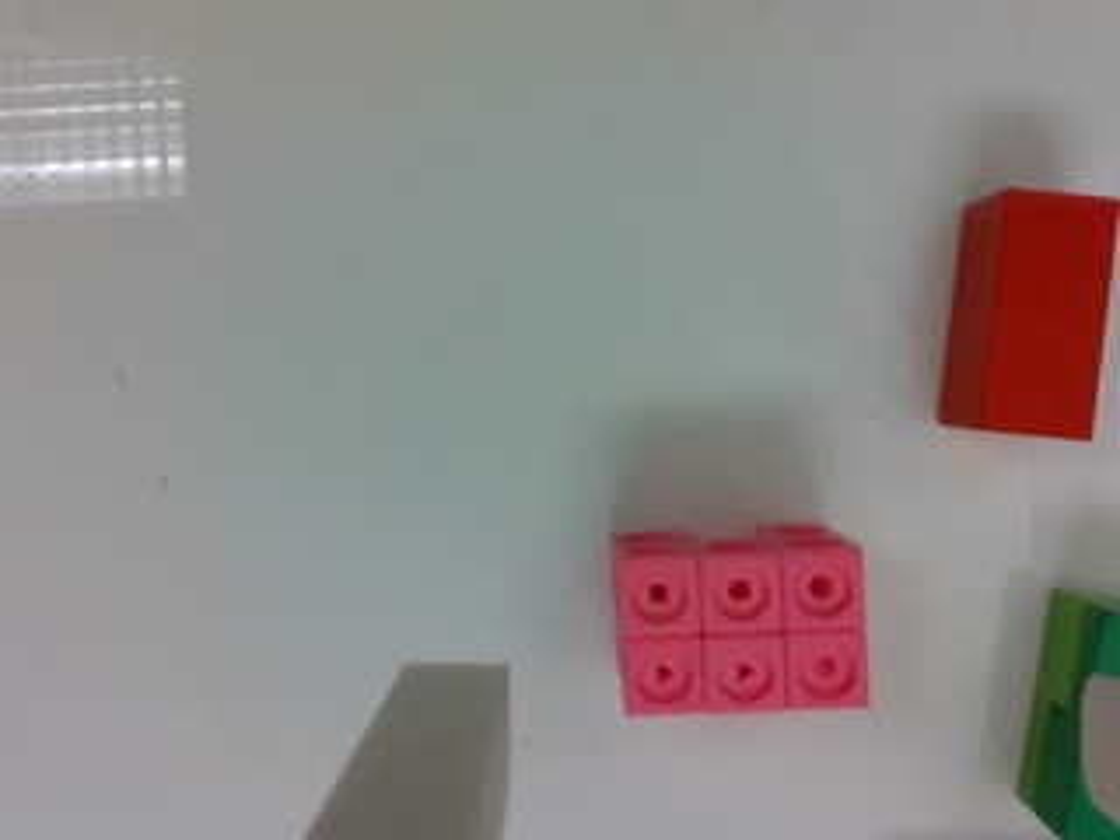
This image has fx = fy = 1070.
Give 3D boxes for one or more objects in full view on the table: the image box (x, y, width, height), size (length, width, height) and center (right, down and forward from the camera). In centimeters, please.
1. pink linking cube block: [756, 525, 108, 105], [2.1, 2.1, 3.8], [6.2, 3.8, 27.6] cm
2. pink linking cube block: [612, 532, 88, 105], [2.1, 2.0, 3.8], [2.4, 4.0, 27.7] cm

